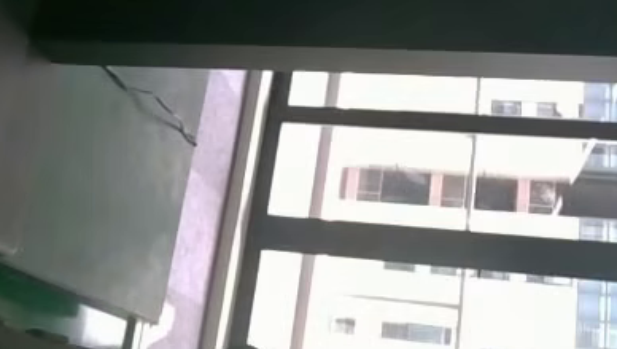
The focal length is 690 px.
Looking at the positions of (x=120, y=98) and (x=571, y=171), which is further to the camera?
(x=571, y=171)

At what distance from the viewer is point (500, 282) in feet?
8.780

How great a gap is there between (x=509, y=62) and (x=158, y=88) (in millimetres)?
425

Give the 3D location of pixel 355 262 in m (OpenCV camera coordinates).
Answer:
(0.201, 0.371, 2.862)

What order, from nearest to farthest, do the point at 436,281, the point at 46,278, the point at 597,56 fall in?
1. the point at 597,56
2. the point at 46,278
3. the point at 436,281

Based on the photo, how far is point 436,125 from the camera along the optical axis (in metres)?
3.011

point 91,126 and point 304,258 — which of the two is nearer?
point 91,126

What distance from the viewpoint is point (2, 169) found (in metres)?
0.481

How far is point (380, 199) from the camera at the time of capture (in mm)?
2949

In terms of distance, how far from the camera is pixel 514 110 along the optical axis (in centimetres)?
293.3

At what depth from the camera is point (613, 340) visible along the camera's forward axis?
97.32 inches

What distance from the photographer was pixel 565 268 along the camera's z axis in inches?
103.16

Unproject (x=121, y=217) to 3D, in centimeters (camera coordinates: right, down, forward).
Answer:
(-18.6, 4.4, 69.4)

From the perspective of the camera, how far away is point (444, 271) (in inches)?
108.37

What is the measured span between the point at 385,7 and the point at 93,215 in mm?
345

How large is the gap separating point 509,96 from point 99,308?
100.58 inches

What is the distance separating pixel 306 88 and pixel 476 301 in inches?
50.05

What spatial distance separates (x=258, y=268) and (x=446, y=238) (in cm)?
80.9

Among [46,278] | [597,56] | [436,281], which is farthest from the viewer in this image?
[436,281]

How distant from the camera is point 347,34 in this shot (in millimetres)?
455

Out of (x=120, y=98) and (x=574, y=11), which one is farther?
(x=120, y=98)

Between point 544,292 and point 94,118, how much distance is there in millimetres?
2331

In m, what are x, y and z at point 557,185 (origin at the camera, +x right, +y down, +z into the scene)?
(1.021, 0.047, 2.759)
